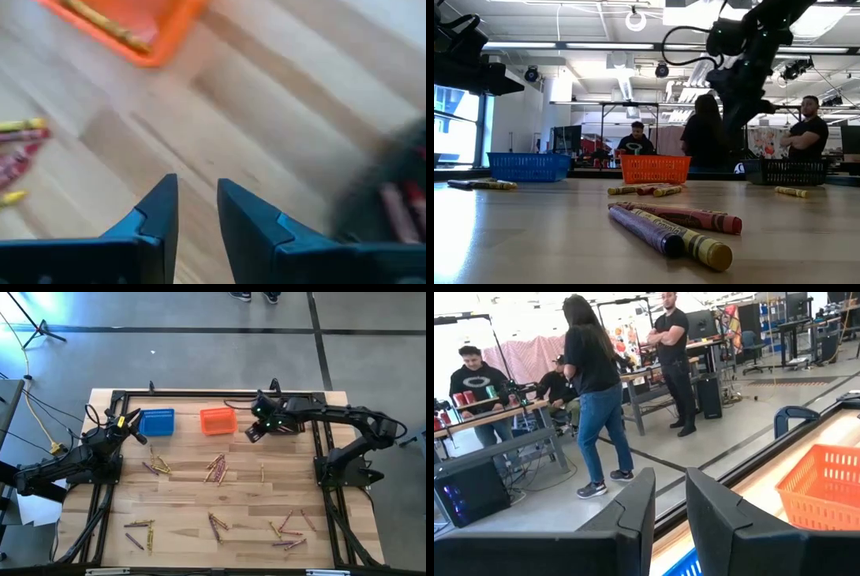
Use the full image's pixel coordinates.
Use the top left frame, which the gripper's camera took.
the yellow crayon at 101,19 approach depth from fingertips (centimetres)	14.4
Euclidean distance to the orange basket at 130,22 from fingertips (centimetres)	16.6
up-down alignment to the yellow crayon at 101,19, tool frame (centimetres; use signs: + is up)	+7.0
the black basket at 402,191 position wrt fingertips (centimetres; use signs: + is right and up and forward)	(+14.1, -4.1, +6.5)
